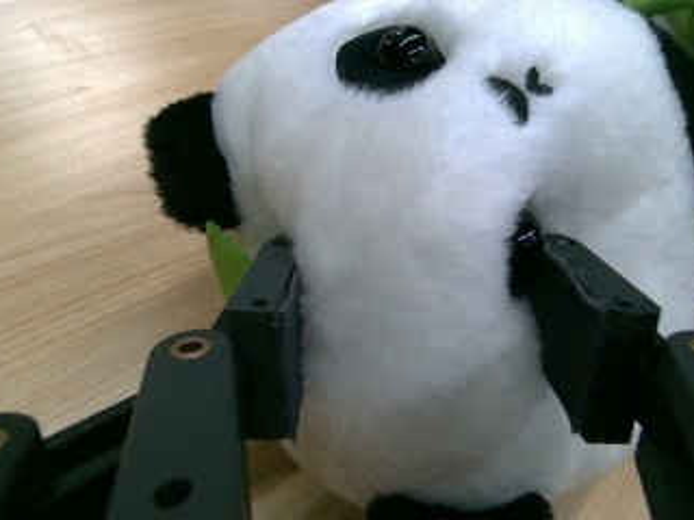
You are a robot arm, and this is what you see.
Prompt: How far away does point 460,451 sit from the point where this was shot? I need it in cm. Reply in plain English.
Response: Around 9.7 cm.

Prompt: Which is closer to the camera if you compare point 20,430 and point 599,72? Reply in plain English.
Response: point 20,430

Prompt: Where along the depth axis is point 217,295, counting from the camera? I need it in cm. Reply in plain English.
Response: Maybe 15.8 cm.

